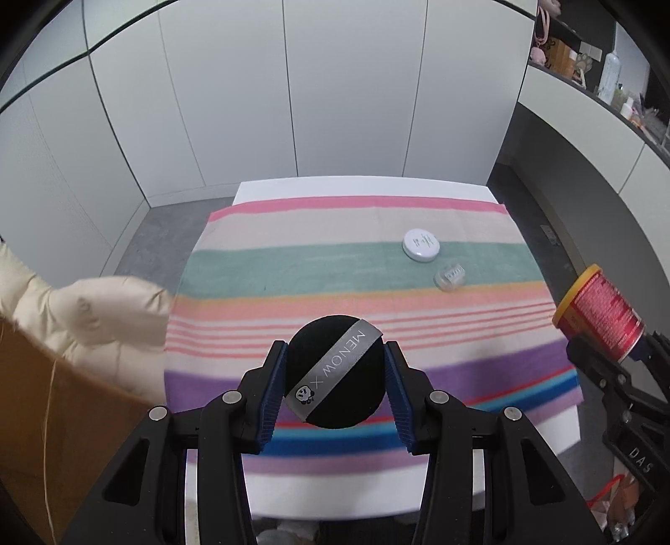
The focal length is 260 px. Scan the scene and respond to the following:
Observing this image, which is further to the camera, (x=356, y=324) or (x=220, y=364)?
(x=220, y=364)

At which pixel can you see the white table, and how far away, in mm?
(364, 187), 461 mm

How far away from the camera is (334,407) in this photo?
10.3cm

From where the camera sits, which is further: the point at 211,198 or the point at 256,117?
the point at 211,198

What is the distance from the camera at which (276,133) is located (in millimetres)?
894

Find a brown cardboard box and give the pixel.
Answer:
[50, 419]

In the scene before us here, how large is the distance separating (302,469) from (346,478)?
0.157ft

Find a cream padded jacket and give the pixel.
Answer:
(96, 319)

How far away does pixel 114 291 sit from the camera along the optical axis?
256 mm

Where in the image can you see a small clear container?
(450, 277)

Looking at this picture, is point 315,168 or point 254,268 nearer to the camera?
point 254,268

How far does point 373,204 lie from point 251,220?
8.32 inches

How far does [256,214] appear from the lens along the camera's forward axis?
41.9 cm

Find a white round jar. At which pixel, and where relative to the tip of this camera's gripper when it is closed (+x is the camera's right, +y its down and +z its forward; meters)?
(421, 245), offset (0.129, -0.090, 0.229)

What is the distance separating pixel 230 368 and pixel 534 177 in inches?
74.91

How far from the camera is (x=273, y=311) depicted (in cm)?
31.9

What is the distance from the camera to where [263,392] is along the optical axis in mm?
81

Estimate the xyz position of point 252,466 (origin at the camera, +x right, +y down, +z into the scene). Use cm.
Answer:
(-8.7, 19.6, 21.5)

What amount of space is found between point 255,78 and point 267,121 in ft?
0.643

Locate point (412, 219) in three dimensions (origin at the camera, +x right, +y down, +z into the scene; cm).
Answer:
(13.4, -10.9, 41.3)

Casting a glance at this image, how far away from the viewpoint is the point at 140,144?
0.828m

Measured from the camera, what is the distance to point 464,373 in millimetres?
272
